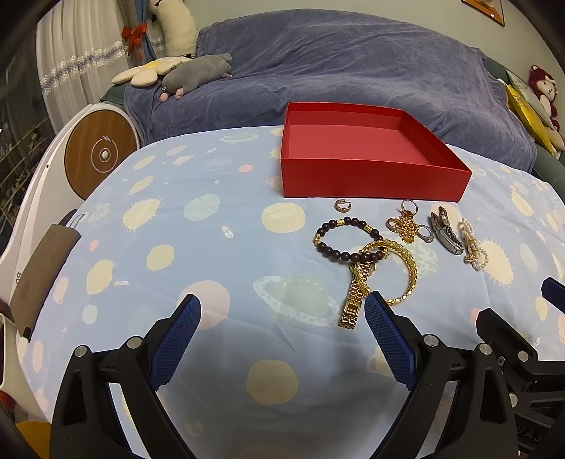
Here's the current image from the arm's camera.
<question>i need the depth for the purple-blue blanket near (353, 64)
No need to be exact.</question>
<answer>Looking through the camera, the purple-blue blanket near (353, 64) is about 839 mm away.</answer>
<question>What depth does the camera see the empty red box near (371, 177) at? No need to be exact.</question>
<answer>The camera sees the empty red box near (371, 177) at a depth of 214 mm.</answer>
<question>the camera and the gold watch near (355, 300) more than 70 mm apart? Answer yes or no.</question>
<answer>Yes</answer>
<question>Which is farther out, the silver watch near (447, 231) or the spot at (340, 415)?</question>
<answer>Depth comparison of the silver watch near (447, 231) and the spot at (340, 415): the farther is the silver watch near (447, 231).</answer>
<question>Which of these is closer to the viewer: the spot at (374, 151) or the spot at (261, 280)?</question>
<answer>Out of the spot at (374, 151) and the spot at (261, 280), closest to the camera is the spot at (261, 280).</answer>
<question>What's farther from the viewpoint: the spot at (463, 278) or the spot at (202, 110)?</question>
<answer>For the spot at (463, 278) versus the spot at (202, 110), the deeper object is the spot at (202, 110).</answer>
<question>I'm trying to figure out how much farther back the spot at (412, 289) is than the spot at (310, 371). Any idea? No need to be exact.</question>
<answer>Taking the spot at (310, 371) as the reference, the spot at (412, 289) is farther away by 28 mm.</answer>
